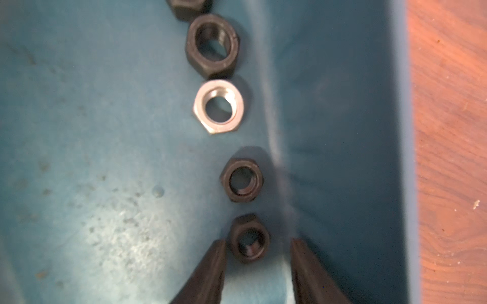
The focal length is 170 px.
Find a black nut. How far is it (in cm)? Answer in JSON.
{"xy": [208, 27], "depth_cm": 8.7}
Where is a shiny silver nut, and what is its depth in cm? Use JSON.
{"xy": [213, 89], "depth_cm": 8.9}
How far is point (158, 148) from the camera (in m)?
0.092
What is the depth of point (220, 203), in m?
0.101
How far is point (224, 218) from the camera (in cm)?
10.2
